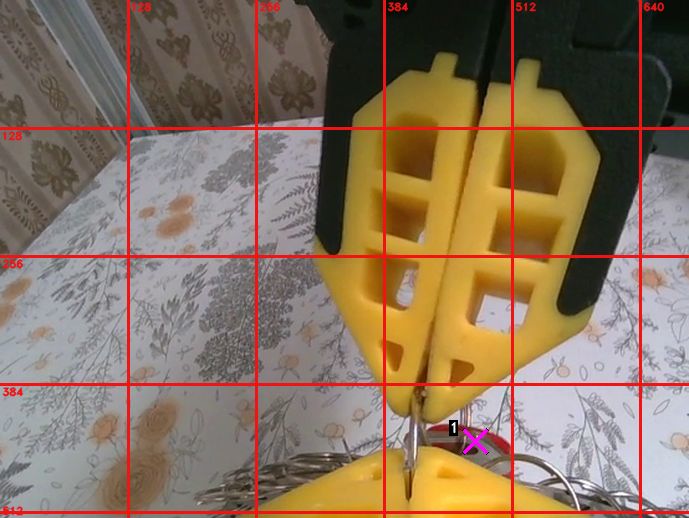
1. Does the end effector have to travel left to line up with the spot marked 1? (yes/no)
no
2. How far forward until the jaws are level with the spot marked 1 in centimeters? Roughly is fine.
14
